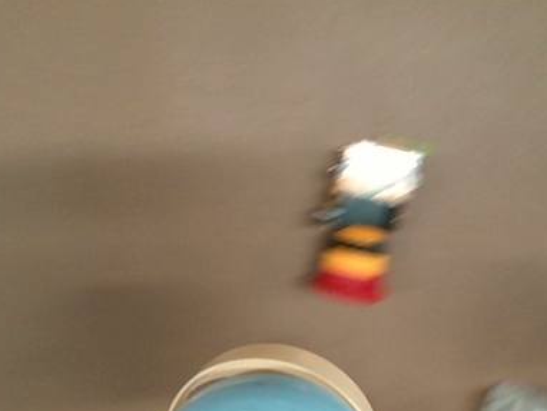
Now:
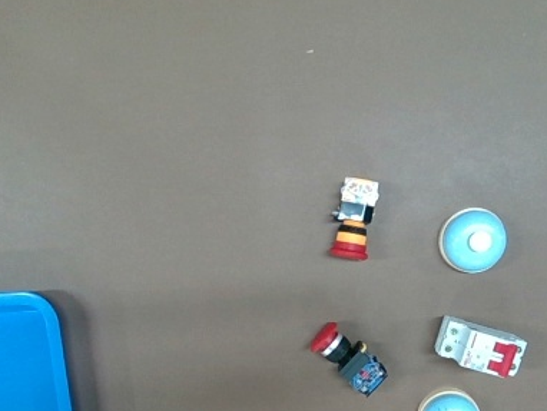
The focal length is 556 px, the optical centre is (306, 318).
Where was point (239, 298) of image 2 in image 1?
[139, 359]
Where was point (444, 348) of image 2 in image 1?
out of view
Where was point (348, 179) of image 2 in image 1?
[357, 146]
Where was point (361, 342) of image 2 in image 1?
out of view
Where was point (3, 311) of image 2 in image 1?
out of view
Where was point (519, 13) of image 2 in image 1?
out of view
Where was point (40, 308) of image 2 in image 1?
out of view
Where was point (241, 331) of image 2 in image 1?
out of view
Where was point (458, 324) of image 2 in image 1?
out of view
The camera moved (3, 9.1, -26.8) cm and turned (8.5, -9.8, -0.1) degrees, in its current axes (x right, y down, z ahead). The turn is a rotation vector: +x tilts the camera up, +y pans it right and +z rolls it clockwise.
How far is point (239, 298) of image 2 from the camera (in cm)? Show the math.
In image 1: (139, 359)
Lens distortion: small
With the camera's turn undone = (139, 359) rotated by (-8.5, 9.8, 0.1) degrees = (236, 440)
Shift in y = 440 − 298 = 142 px
Pixels from centre = 440 − 318 = 122 px
Depth = (focal length × move down − pixels from centre × move ahead) ÷ shift = (556 × 9.1 − 122 × (-26.8)) ÷ 142 = (5059.6 − (-3269.6)) ÷ 142 = 8329.2 ÷ 142 = 58.7 cm
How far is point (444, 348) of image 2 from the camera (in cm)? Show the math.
In image 1: out of view, so can't triangulate
Depth ≈ 53.6 cm
